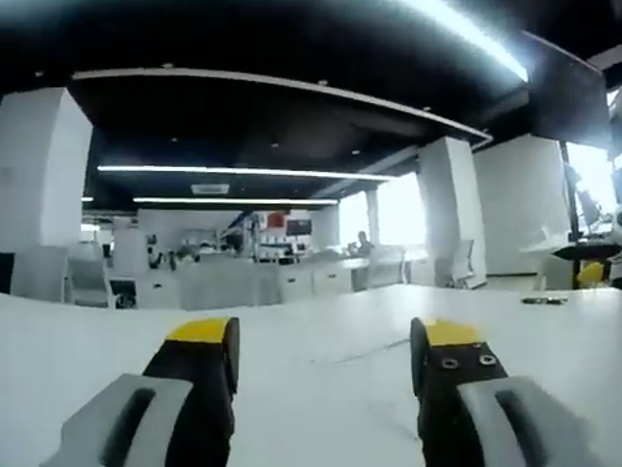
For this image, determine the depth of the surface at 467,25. Somewhere near 148 cm.
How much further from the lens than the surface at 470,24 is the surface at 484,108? Approximately 146 cm.
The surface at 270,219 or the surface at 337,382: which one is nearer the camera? It looks like the surface at 337,382 is nearer.
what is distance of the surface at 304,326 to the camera It's about 77 cm away.
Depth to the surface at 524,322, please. It's roughly 47 cm from the lens.
